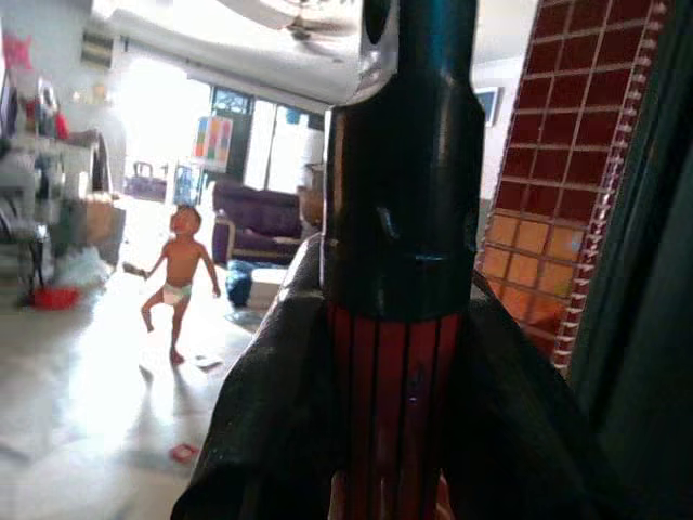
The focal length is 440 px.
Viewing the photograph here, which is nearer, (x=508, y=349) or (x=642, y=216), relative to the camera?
(x=508, y=349)

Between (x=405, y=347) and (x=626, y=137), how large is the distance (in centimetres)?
63.8

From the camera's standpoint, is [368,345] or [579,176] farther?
[579,176]

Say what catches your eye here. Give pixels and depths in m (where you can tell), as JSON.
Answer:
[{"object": "person", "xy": [178, 276]}, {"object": "brick pillar", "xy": [562, 173], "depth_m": 0.585}]

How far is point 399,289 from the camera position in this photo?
0.060 meters

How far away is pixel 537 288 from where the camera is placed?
61.7cm

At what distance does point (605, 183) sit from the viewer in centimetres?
57.3

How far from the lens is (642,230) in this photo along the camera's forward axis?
599 millimetres

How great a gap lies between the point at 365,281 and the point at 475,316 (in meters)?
0.019

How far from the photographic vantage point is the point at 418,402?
66mm

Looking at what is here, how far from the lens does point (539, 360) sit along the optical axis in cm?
6.0

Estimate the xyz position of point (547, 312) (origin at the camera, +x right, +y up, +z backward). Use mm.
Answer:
(272, -76, -605)

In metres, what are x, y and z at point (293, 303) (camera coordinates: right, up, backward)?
(-0.009, -0.007, -0.071)

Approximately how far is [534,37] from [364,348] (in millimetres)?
661

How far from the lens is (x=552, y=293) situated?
1.974 ft

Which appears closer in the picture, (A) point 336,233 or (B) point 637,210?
(A) point 336,233

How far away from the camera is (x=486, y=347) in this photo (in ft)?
0.205

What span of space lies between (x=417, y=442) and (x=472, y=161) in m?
0.043
